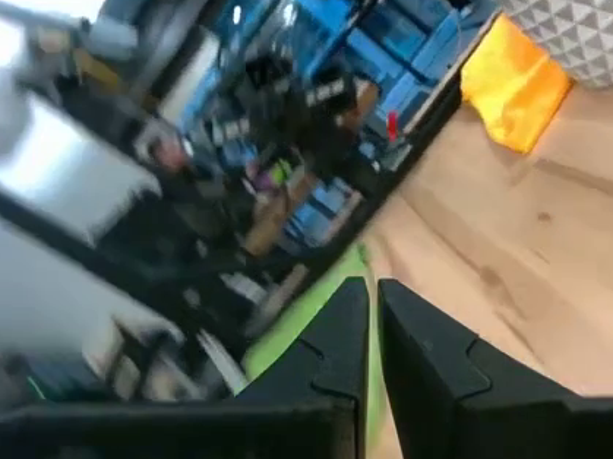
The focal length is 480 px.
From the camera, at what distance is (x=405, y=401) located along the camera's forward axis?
0.084 metres

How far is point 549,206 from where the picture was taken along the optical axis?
15.14 inches

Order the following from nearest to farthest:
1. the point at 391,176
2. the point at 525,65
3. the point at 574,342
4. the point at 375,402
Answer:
the point at 574,342 → the point at 375,402 → the point at 525,65 → the point at 391,176

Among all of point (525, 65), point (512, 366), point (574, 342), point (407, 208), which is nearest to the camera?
point (512, 366)

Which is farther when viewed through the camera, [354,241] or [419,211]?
[354,241]

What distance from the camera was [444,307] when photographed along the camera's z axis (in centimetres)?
43.0

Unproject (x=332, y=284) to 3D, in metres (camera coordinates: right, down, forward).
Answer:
(0.041, 0.082, 0.714)

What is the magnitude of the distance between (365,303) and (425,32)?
16.051 ft

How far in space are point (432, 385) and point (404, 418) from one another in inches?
0.78

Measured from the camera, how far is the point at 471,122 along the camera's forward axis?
2.129 feet

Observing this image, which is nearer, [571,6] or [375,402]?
[571,6]

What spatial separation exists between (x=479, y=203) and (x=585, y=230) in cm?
16.4

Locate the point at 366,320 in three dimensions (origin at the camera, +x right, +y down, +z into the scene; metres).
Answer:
(0.011, 0.016, 0.083)

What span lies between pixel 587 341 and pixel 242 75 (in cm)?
50.1

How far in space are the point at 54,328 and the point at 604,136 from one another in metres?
3.323

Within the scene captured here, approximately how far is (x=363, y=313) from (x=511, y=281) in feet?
1.067

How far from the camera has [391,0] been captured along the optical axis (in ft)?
14.202

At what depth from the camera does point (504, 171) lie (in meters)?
0.486

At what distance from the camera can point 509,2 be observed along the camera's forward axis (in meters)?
0.391

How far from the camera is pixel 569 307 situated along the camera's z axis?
0.303m

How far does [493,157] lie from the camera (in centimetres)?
52.5

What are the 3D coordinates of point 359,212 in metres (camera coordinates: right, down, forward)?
(0.088, -0.028, 0.775)

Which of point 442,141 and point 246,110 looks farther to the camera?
point 442,141
